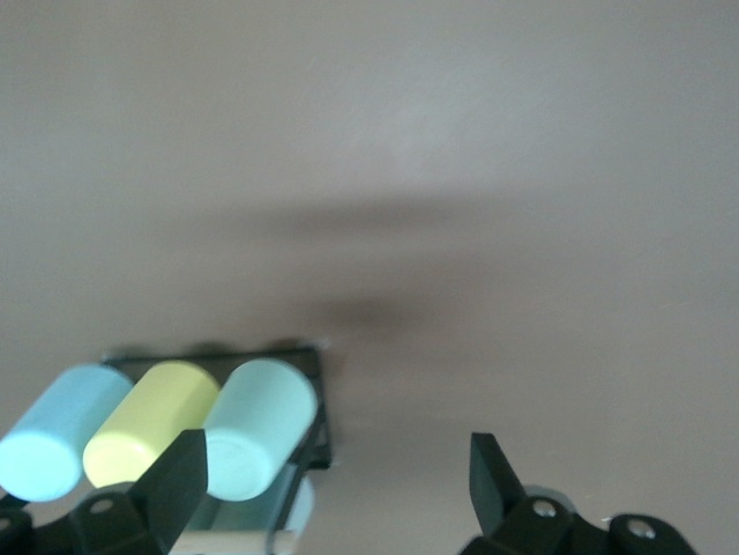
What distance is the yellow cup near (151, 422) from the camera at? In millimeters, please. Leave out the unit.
311

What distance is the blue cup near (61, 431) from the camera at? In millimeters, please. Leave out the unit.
317

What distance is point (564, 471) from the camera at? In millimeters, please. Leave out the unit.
458

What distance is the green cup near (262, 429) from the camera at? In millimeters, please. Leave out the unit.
306

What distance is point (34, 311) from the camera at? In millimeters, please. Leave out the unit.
458

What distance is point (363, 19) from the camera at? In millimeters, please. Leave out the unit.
367

